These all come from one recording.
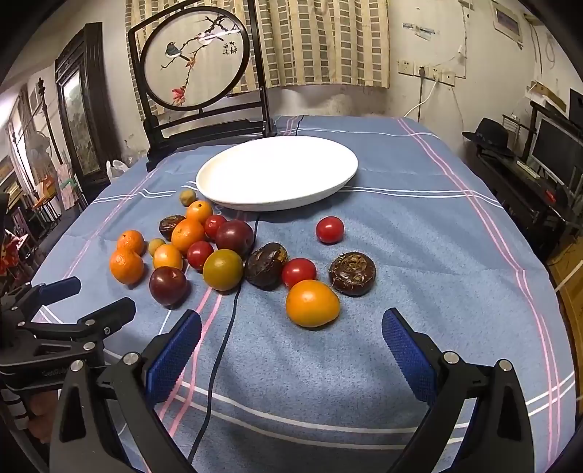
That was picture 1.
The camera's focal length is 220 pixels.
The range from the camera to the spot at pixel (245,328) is 17.7 centimeters.
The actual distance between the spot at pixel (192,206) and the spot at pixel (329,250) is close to 17.8 centimeters.
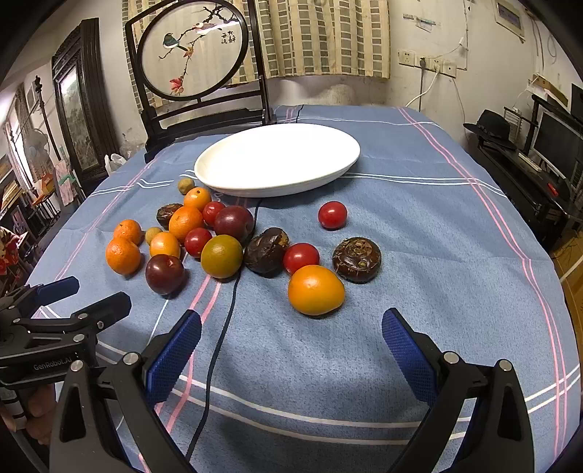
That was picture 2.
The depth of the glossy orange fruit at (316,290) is 14.9 centimeters.
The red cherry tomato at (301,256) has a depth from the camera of 17.9 centimeters.
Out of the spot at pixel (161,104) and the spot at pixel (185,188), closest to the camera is the spot at pixel (185,188).
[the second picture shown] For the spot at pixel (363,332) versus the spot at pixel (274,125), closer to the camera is the spot at pixel (363,332).
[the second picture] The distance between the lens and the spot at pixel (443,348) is 12.9 centimeters.
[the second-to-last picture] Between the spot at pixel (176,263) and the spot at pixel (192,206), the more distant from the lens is the spot at pixel (192,206).
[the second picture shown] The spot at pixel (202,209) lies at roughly 25.5 centimeters from the camera.
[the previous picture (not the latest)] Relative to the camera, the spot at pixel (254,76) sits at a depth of 79.4 centimeters.
